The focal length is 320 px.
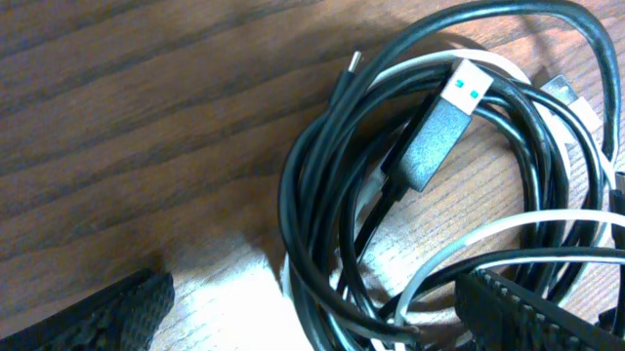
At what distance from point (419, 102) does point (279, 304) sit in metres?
0.086

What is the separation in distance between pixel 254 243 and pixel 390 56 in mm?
70

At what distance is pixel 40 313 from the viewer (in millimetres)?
88

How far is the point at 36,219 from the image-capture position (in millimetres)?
84

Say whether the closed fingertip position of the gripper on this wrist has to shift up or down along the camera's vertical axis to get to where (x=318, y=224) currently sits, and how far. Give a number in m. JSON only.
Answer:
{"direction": "up", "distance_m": 0.020}

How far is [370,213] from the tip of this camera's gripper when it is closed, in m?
0.033

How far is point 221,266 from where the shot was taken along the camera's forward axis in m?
0.102

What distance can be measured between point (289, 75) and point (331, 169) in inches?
1.34

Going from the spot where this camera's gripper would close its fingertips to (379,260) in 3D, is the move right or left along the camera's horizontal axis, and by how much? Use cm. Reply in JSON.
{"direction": "right", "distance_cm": 2.5}

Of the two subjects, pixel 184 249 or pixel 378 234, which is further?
pixel 378 234

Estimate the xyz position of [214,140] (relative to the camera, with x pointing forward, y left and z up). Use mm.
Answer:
(95, 30, 10)

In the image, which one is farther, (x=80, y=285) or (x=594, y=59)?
(x=594, y=59)

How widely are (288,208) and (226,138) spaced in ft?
0.112

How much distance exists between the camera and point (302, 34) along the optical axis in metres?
0.097

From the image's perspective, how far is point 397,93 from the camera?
0.314 ft

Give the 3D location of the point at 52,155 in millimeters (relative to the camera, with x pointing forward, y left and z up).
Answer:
(83, 69, 5)

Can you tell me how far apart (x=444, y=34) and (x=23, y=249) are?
146mm

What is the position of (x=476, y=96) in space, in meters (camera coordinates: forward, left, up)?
(0.092, -0.047, 0.023)

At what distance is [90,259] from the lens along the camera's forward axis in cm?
9.0

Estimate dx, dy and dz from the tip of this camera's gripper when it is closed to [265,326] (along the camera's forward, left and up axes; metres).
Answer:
(0.015, 0.016, -0.019)

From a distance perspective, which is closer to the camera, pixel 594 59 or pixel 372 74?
pixel 372 74

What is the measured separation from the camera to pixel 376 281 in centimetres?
12.2

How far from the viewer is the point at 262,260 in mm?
106

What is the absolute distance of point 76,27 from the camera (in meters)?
0.080
